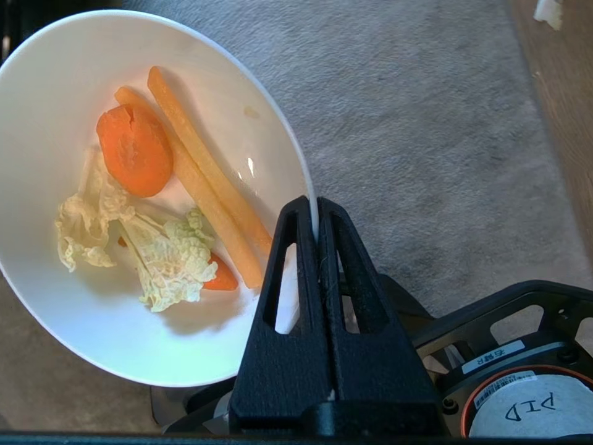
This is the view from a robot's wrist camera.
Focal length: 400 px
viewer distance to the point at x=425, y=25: 672 mm
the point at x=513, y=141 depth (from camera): 704 mm
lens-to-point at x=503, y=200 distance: 733 mm
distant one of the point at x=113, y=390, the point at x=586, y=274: the point at x=113, y=390
